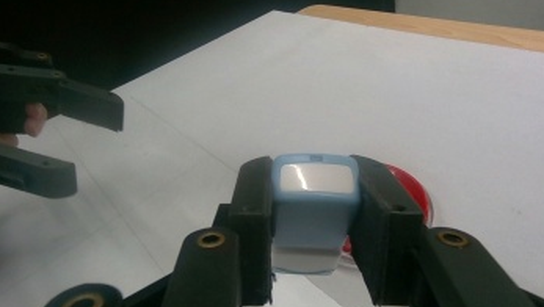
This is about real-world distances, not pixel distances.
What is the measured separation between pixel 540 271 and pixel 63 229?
1.082ft

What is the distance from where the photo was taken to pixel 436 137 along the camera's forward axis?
0.270 meters

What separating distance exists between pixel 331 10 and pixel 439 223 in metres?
0.483

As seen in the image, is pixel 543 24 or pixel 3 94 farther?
pixel 543 24

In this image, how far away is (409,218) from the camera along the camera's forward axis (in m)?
0.070

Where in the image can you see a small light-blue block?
[317, 205]

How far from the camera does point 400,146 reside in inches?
10.69

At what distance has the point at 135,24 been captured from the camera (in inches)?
25.91

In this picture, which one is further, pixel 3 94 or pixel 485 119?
pixel 485 119

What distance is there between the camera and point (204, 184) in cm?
28.6

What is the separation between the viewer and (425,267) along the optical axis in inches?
2.56

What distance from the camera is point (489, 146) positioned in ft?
0.824

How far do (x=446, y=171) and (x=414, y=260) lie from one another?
0.195 meters

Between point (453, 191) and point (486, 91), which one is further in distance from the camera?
point (486, 91)

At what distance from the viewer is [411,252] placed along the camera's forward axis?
71 mm

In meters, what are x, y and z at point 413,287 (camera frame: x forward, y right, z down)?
(0.071, 0.030, 0.029)

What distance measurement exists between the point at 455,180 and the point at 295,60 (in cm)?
26.0

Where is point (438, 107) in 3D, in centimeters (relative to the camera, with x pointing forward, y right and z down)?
(30.0, 14.8, -4.1)
